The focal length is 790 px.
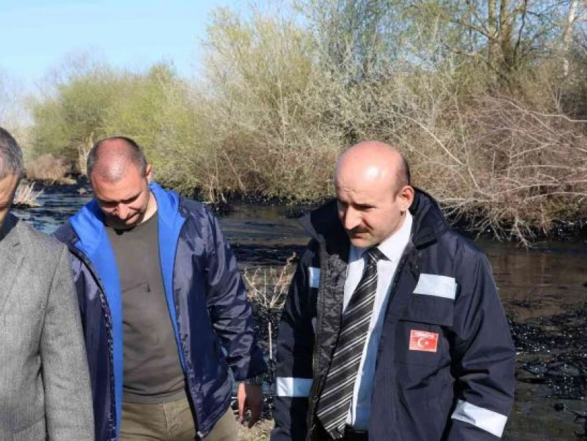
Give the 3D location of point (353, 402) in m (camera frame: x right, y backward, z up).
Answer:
(0.20, -2.64, -0.61)

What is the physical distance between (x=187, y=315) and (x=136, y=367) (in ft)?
1.01

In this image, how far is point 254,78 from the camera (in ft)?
83.0

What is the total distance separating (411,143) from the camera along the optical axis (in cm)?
2099

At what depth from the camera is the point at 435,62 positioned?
75.3 feet

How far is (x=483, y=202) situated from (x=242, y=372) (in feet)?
44.1

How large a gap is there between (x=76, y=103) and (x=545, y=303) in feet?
102

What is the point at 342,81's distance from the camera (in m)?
24.4

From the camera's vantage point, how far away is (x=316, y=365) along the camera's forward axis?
8.90 feet

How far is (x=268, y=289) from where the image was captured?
1193 cm

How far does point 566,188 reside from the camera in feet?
52.4

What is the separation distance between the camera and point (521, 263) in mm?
14374

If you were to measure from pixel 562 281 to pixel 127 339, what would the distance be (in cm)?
1098

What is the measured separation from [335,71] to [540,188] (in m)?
9.85

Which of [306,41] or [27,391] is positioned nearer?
[27,391]

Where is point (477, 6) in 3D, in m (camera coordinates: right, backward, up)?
(5.39, -23.08, 6.25)

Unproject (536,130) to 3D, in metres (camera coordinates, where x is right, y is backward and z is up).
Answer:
(5.01, -16.20, 1.84)

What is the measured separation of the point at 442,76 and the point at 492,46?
1.80 meters

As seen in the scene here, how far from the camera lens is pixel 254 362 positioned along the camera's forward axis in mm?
3544

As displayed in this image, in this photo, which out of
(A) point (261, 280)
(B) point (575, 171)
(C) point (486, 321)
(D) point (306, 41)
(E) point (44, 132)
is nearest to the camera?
(C) point (486, 321)

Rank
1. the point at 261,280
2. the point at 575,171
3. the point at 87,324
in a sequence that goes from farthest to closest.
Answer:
the point at 575,171, the point at 261,280, the point at 87,324

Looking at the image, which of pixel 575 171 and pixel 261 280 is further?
pixel 575 171

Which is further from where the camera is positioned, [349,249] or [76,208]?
[76,208]
